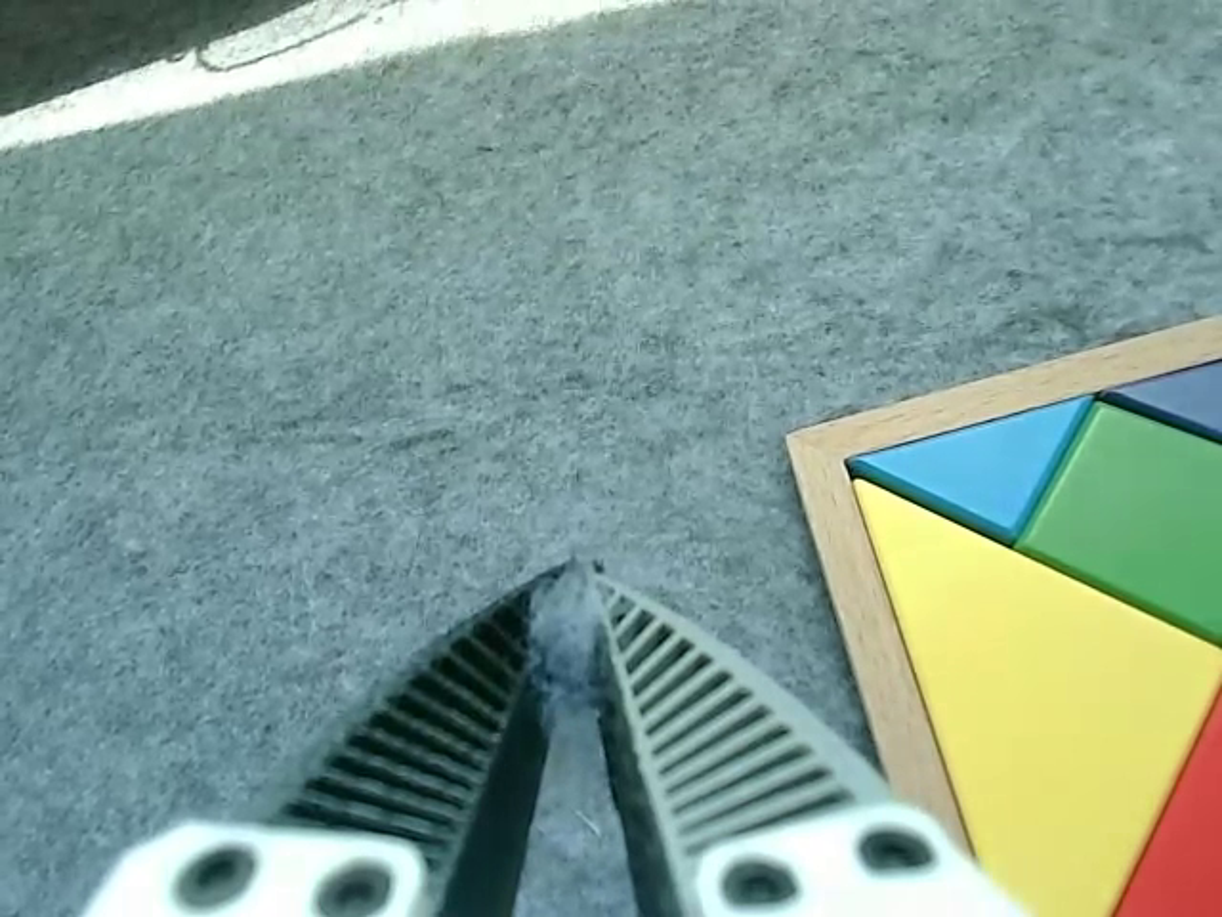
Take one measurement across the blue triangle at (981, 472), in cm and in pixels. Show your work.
True size: about 2.3 cm
Endpoints: (969, 428), (999, 539)
Apparent size = sqrt((999 - 969)^2 + (539 - 428)^2) = 115 px
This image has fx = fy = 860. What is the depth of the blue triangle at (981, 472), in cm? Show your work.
Distance = focal length * true size / apparent size = 860 * 2.3 / 115 = 17.2 cm
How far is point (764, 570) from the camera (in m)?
0.178
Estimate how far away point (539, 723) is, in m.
0.117
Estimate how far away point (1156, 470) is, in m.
0.159
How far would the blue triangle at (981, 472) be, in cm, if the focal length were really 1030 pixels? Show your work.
Distance = focal length * true size / apparent size = 1030 * 2.3 / 115 = 20.6 cm
